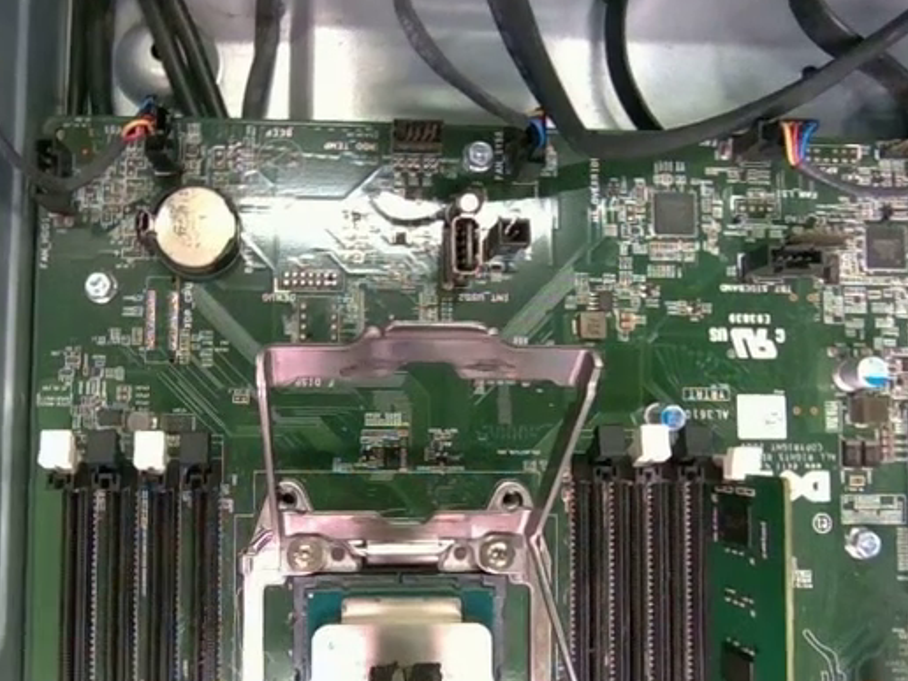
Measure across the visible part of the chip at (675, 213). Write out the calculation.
Actual size: about 1.2 cm
Endpoints: (675, 192), (675, 236)
Size in the image = 236 - 192 = 44 px
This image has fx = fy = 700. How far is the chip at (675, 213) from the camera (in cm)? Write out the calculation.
Depth = focal length * actual size / size in the image = 700 * 1.2 / 44 = 19.1 cm
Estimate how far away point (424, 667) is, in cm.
15.4
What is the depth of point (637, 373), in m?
0.179
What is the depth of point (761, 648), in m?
0.151
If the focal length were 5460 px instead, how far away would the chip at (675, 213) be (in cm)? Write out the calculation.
Depth = focal length * actual size / size in the image = 5460 * 1.2 / 44 = 148.9 cm
